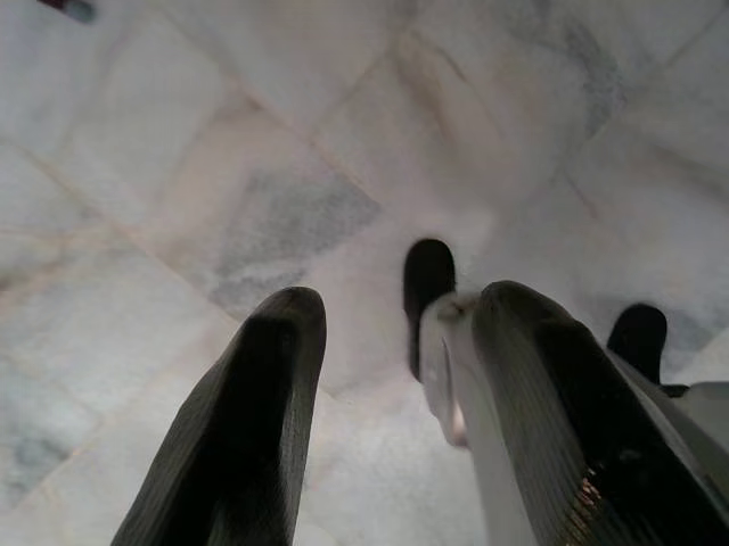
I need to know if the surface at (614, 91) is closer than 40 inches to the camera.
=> Yep
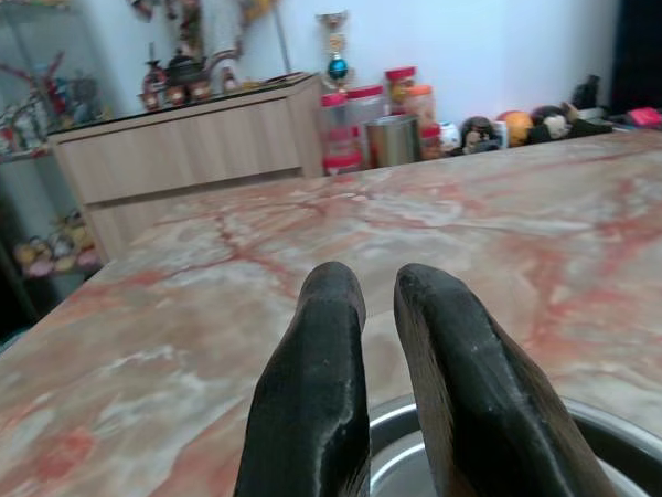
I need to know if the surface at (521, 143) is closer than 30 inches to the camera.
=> Nope
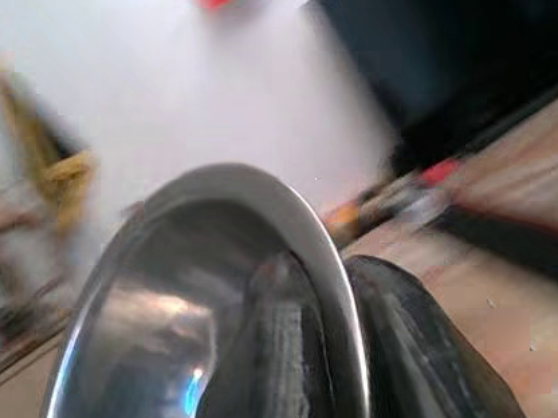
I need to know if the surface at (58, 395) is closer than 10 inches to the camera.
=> Yep
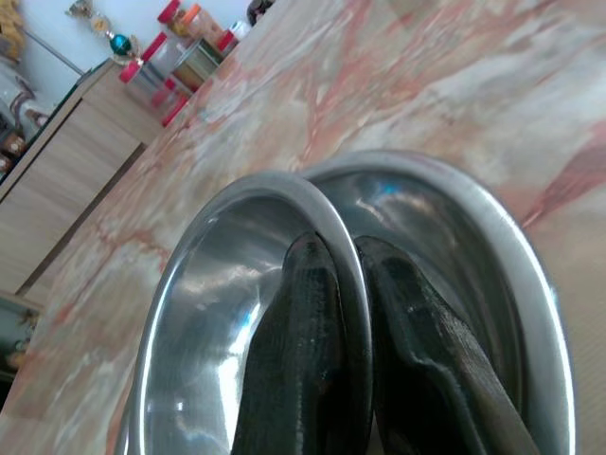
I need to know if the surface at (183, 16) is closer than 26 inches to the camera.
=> Nope
